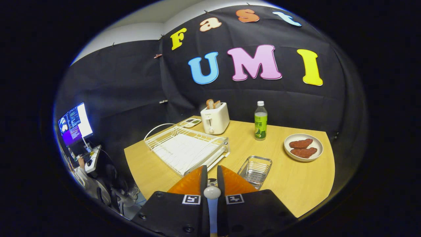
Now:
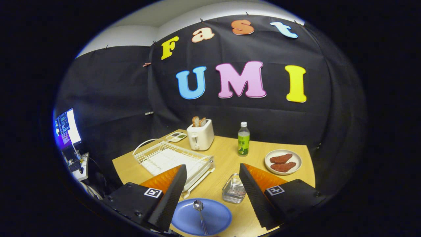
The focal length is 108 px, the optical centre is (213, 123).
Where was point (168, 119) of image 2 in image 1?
[182, 107]
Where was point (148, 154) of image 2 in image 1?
[160, 139]
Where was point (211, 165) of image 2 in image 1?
[226, 149]
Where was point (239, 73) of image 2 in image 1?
[252, 56]
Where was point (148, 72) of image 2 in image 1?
[160, 63]
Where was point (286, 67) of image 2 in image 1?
[298, 50]
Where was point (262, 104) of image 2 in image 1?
[278, 86]
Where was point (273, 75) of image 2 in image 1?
[286, 58]
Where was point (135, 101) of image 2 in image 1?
[148, 91]
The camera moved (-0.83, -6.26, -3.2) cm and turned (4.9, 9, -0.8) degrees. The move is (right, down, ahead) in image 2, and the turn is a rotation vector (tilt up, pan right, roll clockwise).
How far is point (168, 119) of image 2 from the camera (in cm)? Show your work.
In image 1: (182, 107)
Lens distortion: small
Corrected for the turn = (182, 107) rotated by (-4.9, -9, 0.8) degrees = (163, 115)
Disparity in x = 163 - 168 = -5 px, too small to triangulate
Depth by eye ~ 106.3 cm
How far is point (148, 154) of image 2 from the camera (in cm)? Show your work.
In image 1: (160, 139)
Lens distortion: too large to triangulate
Depth by eye ~ 60.0 cm
